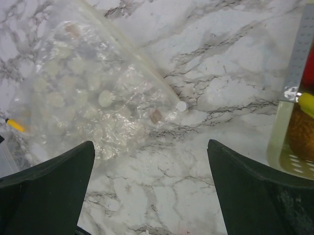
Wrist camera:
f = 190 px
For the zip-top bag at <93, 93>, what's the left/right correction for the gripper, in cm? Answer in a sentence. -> Seen from the wrist camera, the zip-top bag at <93, 93> is offset from the fingertips by 12.5cm left.
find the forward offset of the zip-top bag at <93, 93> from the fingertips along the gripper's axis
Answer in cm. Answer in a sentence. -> Measured along the approach axis, the fingertips are short of the zip-top bag at <93, 93> by 21.4cm.
